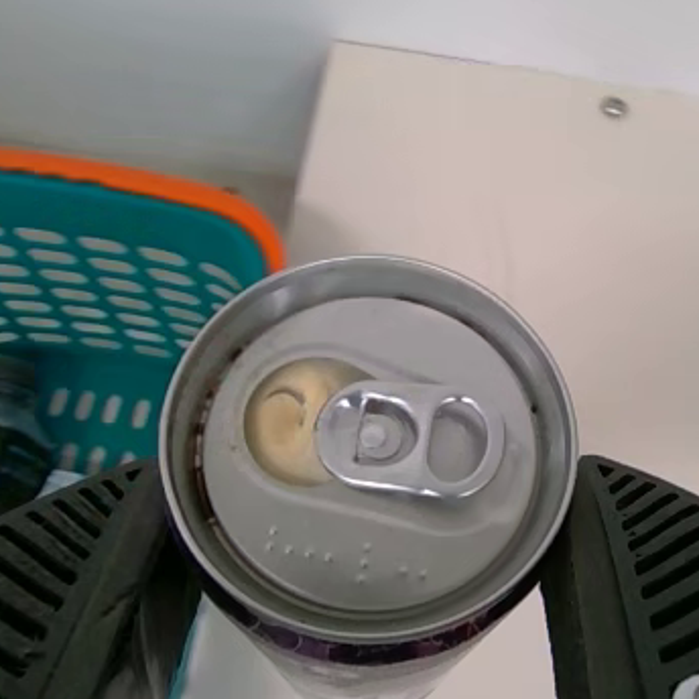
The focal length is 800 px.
The width across the can works out to 5.9 centimetres.
The range from the camera to the can is 10.9 centimetres.
